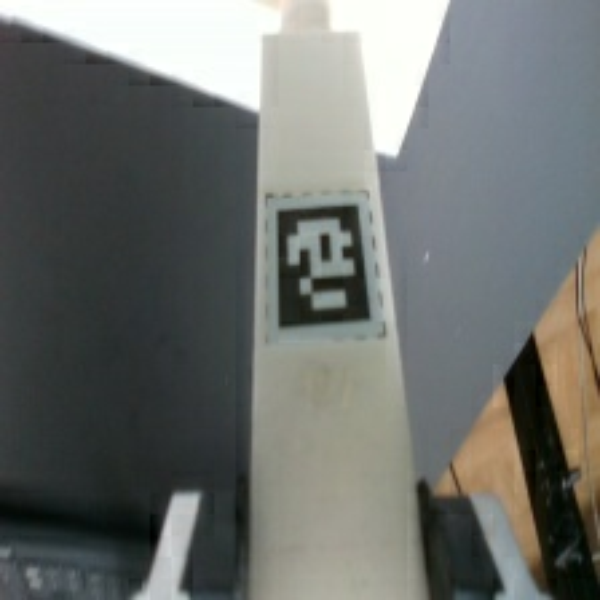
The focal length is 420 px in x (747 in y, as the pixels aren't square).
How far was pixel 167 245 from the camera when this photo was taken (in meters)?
0.28

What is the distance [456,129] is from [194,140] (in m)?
0.15

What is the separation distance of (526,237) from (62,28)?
27.3 cm

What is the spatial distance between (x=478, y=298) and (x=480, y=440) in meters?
1.60

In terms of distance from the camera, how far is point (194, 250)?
0.913 feet

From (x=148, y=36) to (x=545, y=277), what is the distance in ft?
0.89

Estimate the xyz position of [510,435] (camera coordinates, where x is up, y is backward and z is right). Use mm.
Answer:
(-324, -1749, 848)

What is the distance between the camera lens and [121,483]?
415 millimetres

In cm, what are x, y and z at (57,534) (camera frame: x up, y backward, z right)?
(-14.0, -44.2, -25.7)

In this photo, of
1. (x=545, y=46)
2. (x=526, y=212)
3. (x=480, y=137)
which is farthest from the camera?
(x=526, y=212)

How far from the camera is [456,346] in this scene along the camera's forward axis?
334 mm

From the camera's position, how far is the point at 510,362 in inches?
13.64

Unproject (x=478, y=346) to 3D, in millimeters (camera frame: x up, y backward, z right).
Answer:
(-23, -335, 137)

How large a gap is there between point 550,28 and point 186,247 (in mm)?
220

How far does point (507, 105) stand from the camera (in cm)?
23.6

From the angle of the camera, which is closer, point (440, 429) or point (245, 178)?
point (245, 178)

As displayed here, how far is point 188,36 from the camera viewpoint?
7.21 inches

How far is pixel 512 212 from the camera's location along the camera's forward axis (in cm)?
27.3

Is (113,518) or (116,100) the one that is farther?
(113,518)

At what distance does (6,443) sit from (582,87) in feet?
1.52

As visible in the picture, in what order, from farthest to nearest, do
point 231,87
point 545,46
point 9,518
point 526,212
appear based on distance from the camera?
point 9,518
point 526,212
point 545,46
point 231,87

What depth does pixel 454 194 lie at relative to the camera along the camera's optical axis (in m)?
0.26
